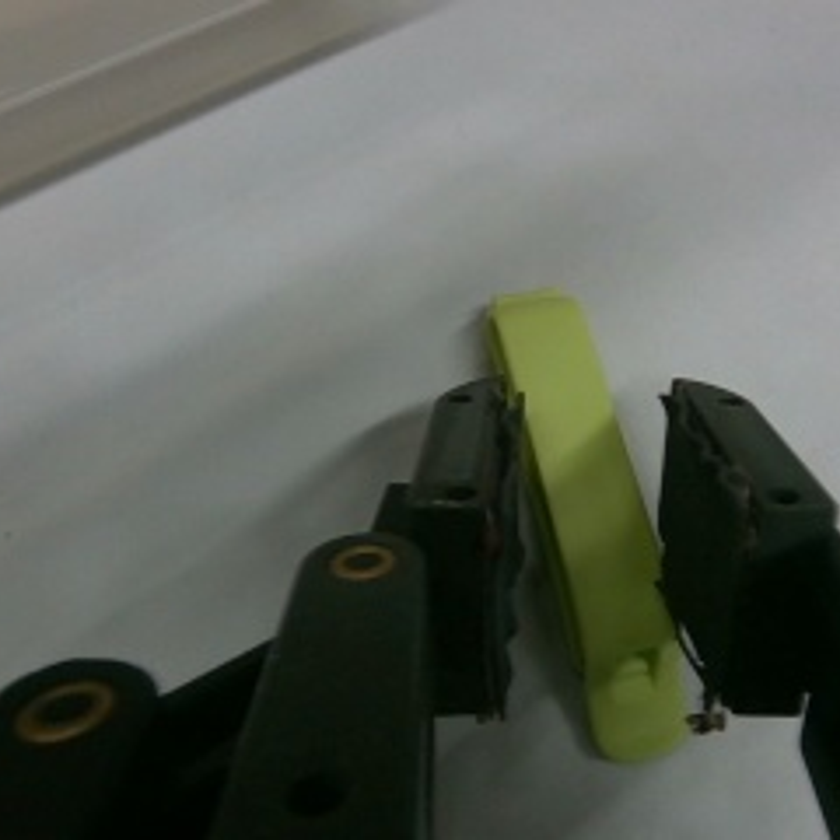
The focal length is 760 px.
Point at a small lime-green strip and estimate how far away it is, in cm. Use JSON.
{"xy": [582, 509], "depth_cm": 8.9}
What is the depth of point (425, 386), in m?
0.112
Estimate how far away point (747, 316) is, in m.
0.125
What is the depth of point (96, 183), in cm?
11.5
